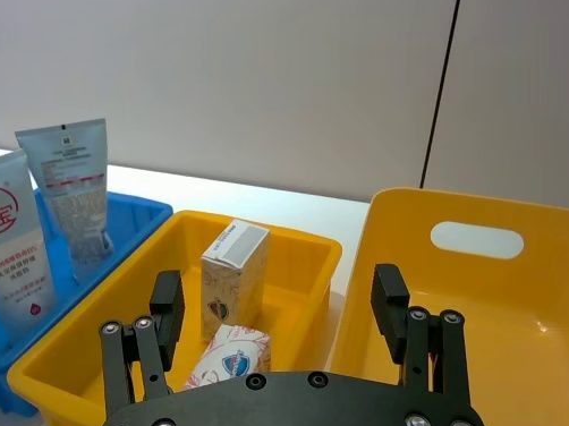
the yellow bin at (x=531, y=333) to point (x=246, y=30) straight line (inches)	18
point (x=330, y=246) distance from point (x=490, y=376) (inches)	7
